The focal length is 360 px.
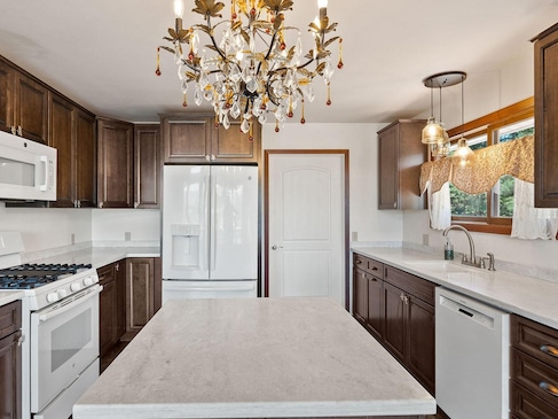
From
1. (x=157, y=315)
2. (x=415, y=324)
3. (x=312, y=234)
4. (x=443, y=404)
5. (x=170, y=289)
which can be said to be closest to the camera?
(x=157, y=315)

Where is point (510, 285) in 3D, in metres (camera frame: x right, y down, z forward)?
(1.33, 0.44, 2.17)

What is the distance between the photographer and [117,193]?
12.1 feet

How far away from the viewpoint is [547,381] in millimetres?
1569

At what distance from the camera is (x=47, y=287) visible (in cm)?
202

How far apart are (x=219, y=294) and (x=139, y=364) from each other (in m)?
2.40

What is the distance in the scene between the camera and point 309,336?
1316mm

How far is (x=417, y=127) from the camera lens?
3684 millimetres

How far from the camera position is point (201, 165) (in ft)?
11.3

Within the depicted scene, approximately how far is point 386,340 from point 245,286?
1373 mm

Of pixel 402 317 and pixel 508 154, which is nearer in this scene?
pixel 508 154

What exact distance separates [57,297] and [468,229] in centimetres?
313

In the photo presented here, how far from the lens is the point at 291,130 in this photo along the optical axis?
424cm

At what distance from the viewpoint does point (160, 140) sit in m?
3.76

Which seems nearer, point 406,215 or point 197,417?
point 197,417

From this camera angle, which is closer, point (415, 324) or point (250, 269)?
point (415, 324)

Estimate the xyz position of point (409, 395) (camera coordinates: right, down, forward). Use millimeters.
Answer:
(327, 469, 919)

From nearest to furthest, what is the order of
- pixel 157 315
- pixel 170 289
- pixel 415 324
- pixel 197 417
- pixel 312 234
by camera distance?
pixel 197 417 → pixel 157 315 → pixel 415 324 → pixel 170 289 → pixel 312 234

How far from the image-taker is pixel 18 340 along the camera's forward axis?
1855 mm

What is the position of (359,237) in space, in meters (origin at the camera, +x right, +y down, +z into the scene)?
(0.92, 0.33, 4.27)

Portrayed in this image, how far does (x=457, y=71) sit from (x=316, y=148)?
1740 mm

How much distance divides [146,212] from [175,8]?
3225mm

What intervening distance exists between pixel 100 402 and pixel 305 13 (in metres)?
1.99
